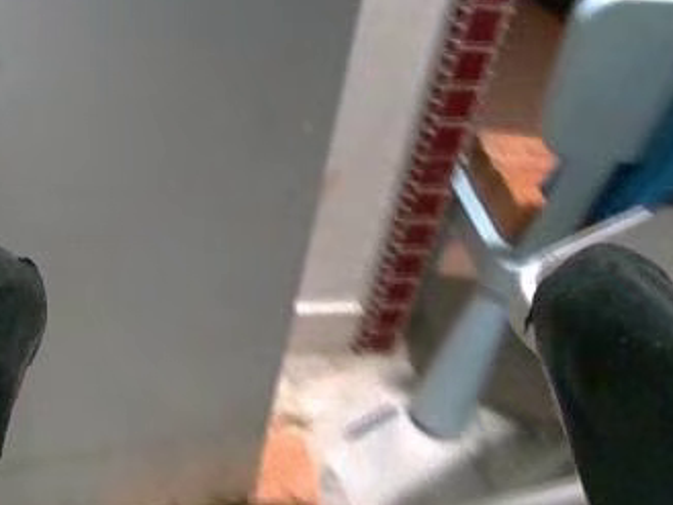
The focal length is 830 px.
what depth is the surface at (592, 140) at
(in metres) 0.925 m
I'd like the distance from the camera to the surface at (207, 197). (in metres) 0.533 m
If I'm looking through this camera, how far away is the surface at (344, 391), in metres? 1.205 m
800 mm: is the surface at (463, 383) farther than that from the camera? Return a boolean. true
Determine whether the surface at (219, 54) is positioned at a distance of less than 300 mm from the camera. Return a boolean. false
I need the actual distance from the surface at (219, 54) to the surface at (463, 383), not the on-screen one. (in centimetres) 75.3 cm
